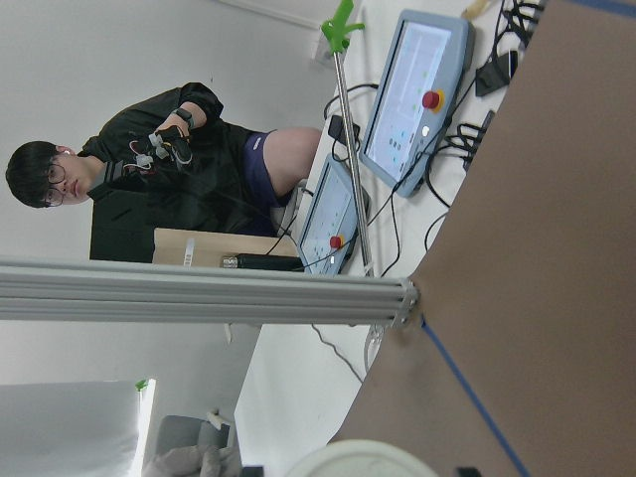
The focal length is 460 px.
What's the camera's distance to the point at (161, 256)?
122.0 cm
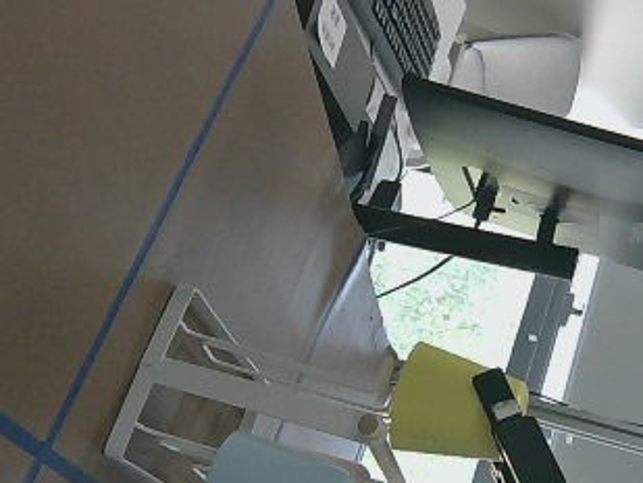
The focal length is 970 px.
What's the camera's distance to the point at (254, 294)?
84.0 cm
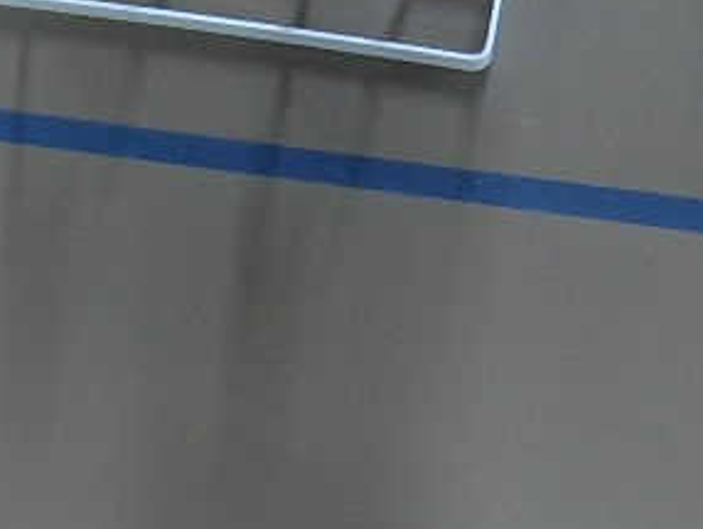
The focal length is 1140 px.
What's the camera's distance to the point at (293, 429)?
34.9 cm
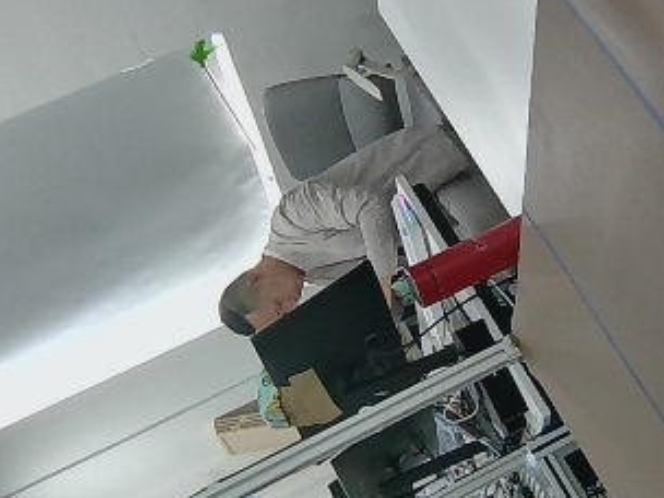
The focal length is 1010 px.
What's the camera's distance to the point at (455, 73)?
157.2 cm
